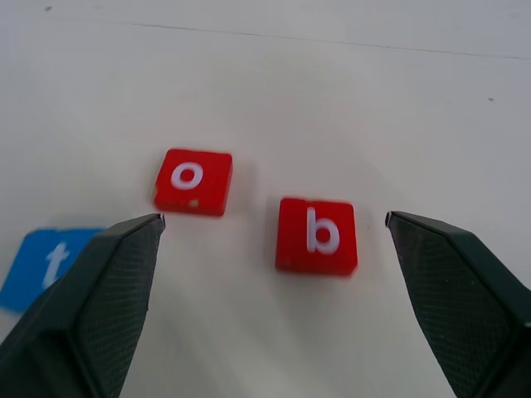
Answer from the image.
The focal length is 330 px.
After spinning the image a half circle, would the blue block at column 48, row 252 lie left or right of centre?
right
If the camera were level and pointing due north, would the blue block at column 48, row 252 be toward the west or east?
west
